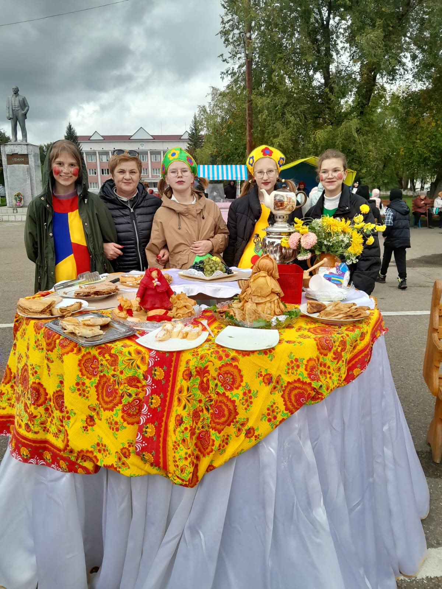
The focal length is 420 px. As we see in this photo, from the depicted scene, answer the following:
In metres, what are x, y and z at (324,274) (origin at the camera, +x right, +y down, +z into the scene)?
(0.62, -0.12, 2.50)

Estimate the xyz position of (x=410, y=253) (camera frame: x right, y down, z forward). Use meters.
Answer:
(5.83, -1.26, 12.84)

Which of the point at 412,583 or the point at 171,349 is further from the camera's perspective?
the point at 412,583

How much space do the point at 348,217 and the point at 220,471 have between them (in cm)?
240

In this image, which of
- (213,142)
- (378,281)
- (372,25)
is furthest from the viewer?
(213,142)

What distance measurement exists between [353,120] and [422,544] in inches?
678

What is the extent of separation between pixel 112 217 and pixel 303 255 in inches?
79.1

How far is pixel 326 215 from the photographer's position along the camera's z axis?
244 centimetres

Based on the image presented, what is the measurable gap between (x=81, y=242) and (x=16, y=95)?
27703 millimetres

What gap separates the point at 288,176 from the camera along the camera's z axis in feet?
54.5

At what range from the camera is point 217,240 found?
3648mm

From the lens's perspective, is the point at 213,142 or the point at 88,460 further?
the point at 213,142

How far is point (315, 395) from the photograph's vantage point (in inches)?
68.2

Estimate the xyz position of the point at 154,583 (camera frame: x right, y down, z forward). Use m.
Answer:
(-0.27, 1.19, 1.72)

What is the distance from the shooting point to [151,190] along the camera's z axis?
13.6m

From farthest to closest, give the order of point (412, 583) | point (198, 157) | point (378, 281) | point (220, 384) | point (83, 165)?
point (198, 157) → point (378, 281) → point (83, 165) → point (412, 583) → point (220, 384)

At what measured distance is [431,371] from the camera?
2844 millimetres

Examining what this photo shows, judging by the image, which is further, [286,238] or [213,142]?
[213,142]

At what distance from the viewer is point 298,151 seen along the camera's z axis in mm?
18453

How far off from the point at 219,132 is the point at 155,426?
2924 centimetres

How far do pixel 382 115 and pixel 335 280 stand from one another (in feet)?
73.9

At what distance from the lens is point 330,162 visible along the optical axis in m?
3.29

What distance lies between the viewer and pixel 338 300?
7.54 feet
